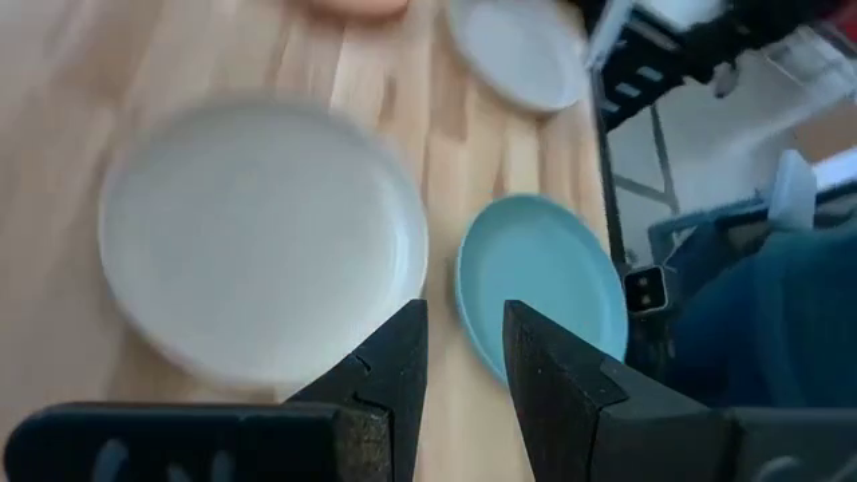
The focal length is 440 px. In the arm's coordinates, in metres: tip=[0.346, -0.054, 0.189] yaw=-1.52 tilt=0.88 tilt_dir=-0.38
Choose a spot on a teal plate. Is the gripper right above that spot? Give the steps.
Teal plate: pixel (533, 260)
Spot straight below the gripper: (303, 395)
Error right in the picture ≈ 0.197 m
Error up in the picture ≈ 0.128 m
Picture right, in the arm's axes = (cos(yaw), sin(yaw)) = (cos(-1.52), sin(-1.52)) = (0.051, -0.999)
Picture up, in the arm's axes = (-sin(yaw), cos(yaw)) = (0.999, 0.051)
Move = error right · picture right + error up · picture up = 0.197 · (0.051, -0.999) + 0.128 · (0.999, 0.051) = (0.138, -0.190) m
Goal = tip + move = (0.346, -0.054) + (0.138, -0.190) = (0.484, -0.244) m
Length of the move = √(0.138² + (-0.190)²) = 0.235 m
Lined up (within 0.02 m)? 0.235 ≥ 0.02, so no
